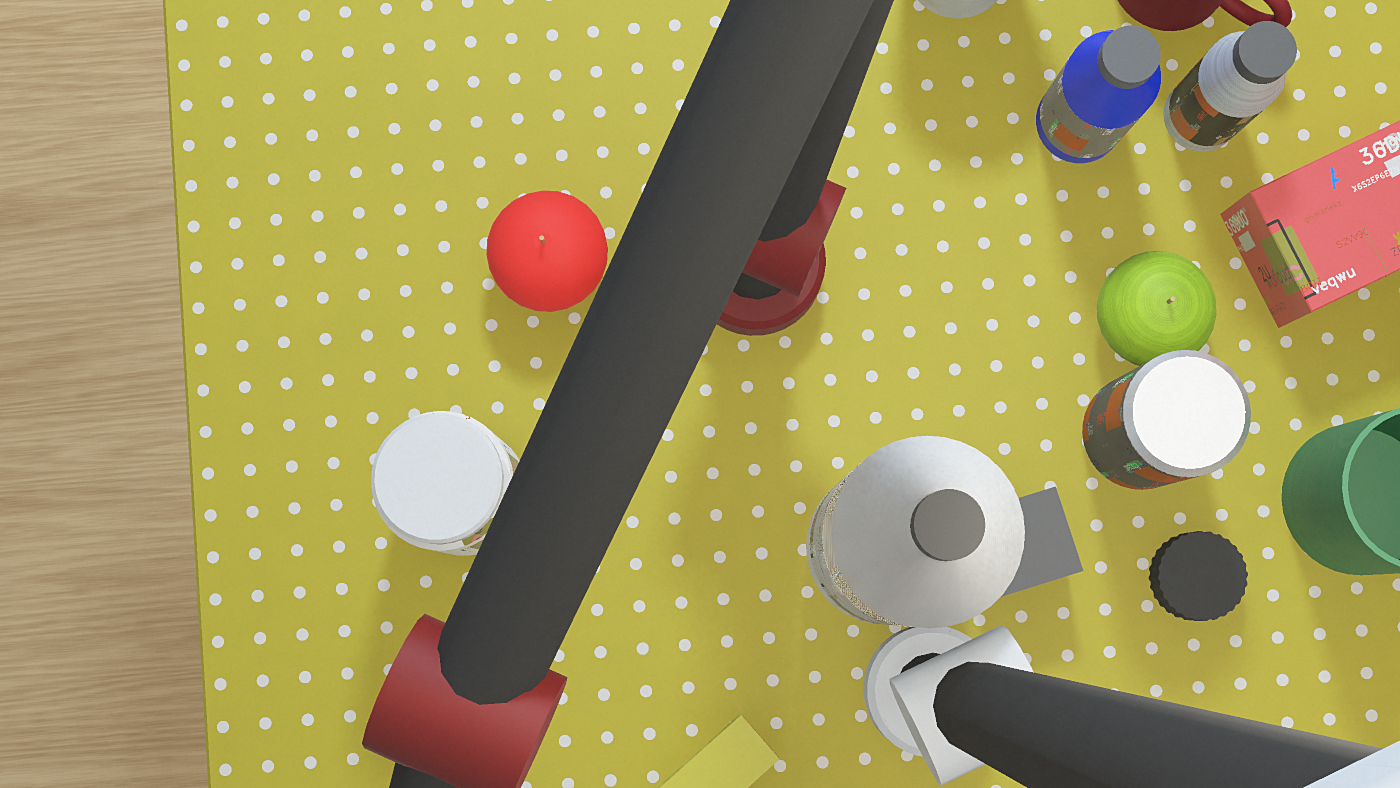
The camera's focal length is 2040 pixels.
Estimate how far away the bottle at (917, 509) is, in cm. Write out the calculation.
True size ≈ 8.7 cm
Edge pixels: (908, 626), (924, 436)
Size in pixels = √((924 − 908)² + (626 − 436)²) = 191 px
Distance = focal length × true size ÷ size in pixels = 2040 × 8.7 ÷ 191 = 92.9 cm
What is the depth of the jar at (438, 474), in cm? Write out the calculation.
True size ≈ 7.0 cm
Edge pixels: (408, 542), (466, 416)
Size in pixels = √((466 − 408)² + (542 − 416)²) = 139 px
Distance = focal length × true size ÷ size in pixels = 2040 × 7.0 ÷ 139 = 102.7 cm
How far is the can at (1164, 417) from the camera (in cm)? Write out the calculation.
True size ≈ 6.3 cm
Edge pixels: (1146, 362), (1185, 479)
Size in pixels = √((1185 − 1146)² + (479 − 362)²) = 123 px
Distance = focal length × true size ÷ size in pixels = 2040 × 6.3 ÷ 123 = 104.5 cm
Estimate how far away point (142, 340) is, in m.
1.814
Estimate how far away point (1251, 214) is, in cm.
113.2
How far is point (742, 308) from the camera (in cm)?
114.2
